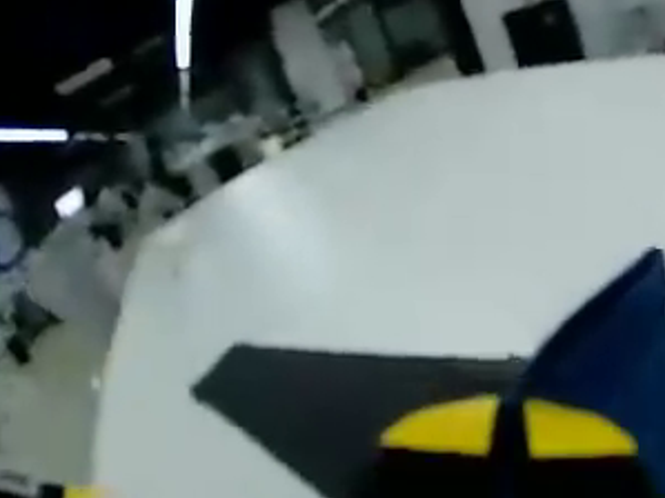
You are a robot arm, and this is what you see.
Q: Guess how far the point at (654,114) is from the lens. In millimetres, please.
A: 518 mm
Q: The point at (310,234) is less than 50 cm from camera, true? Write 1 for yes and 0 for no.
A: 0
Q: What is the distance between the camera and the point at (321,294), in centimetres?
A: 52.9 cm
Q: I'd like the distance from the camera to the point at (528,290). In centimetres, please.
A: 35.3 cm
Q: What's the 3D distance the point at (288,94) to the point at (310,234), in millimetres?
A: 4891 mm
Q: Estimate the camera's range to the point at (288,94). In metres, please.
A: 5.272 m
